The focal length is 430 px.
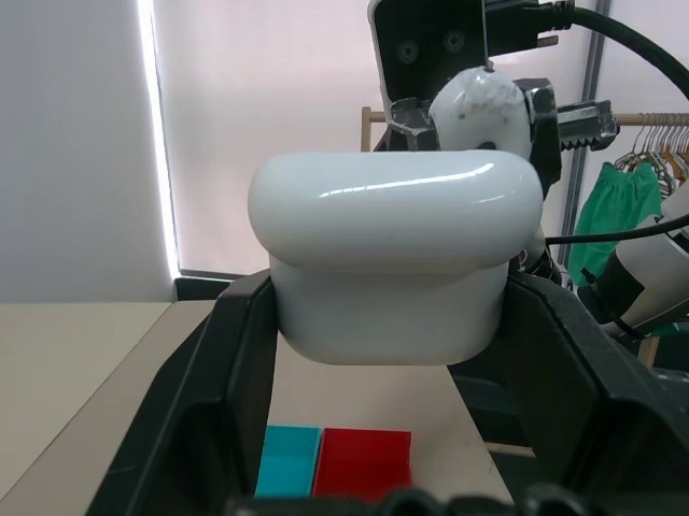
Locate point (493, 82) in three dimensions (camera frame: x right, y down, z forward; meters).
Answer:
(0.039, -0.046, 0.109)

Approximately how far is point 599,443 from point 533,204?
39 mm

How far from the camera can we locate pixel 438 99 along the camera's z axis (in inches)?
4.91

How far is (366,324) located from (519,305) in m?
0.031

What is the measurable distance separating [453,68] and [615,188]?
3.117 ft

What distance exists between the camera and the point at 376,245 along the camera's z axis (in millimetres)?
73

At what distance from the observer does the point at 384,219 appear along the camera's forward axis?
0.235 ft

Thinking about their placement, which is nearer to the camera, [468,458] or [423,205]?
[423,205]

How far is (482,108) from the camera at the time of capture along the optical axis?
0.108 metres

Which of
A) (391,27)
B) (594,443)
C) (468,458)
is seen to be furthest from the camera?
(468,458)

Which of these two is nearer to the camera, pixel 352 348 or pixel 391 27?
pixel 352 348

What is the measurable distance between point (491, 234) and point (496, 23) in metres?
0.121

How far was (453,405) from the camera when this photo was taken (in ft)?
1.292

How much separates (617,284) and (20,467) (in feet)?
1.644

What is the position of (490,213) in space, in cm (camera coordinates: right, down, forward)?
(2.4, -0.8, 7.1)

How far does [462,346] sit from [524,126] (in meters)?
0.060

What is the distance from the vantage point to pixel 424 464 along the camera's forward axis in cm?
32.8

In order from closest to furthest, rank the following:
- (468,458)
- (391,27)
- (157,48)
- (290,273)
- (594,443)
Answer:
1. (594,443)
2. (290,273)
3. (391,27)
4. (468,458)
5. (157,48)

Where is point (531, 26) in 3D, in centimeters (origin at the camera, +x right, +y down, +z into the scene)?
(6.7, -8.4, 15.1)

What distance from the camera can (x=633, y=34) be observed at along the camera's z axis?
15.7 centimetres

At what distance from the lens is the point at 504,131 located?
0.355 feet

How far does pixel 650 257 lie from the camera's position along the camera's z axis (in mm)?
298

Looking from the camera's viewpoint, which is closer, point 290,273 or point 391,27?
point 290,273
